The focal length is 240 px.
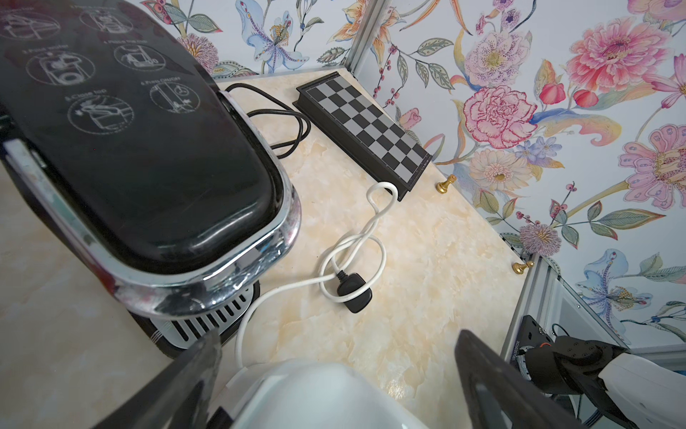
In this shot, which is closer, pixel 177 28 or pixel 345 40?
pixel 177 28

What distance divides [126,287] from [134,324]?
234 mm

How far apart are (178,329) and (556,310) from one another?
726 millimetres

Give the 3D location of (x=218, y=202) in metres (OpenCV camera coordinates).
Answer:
(-0.057, -0.003, 0.113)

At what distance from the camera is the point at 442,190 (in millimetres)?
592

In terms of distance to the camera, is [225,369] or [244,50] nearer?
[225,369]

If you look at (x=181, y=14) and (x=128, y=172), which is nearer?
(x=128, y=172)

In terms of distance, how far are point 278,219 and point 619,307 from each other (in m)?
0.843

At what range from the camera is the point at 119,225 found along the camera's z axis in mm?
94

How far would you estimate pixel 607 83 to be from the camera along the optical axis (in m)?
0.444

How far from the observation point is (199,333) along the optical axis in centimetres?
25.7

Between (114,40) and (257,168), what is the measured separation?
0.326ft

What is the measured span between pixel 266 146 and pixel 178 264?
7.4cm

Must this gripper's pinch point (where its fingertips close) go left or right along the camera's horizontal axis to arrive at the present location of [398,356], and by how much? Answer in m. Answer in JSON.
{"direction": "right", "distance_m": 0.085}

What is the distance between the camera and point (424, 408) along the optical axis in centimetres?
32.9

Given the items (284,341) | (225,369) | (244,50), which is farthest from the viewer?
(244,50)

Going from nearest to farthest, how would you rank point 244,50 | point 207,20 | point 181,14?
point 181,14 < point 207,20 < point 244,50

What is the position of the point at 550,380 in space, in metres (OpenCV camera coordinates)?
(0.322, 0.246, 0.367)

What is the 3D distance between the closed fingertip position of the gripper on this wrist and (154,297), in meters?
0.074

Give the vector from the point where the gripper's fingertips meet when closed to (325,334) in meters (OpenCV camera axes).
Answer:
(-0.019, 0.109, 0.231)

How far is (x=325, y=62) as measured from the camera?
701 mm

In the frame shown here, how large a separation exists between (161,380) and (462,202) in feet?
2.148

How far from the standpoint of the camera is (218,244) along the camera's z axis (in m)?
0.108

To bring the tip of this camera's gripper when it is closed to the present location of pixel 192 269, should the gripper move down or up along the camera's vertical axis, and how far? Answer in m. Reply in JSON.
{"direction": "up", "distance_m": 0.027}

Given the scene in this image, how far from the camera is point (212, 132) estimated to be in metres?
0.126

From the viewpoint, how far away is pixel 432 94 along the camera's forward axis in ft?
2.156

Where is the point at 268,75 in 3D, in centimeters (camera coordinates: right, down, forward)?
(-17.4, -30.7, 59.0)
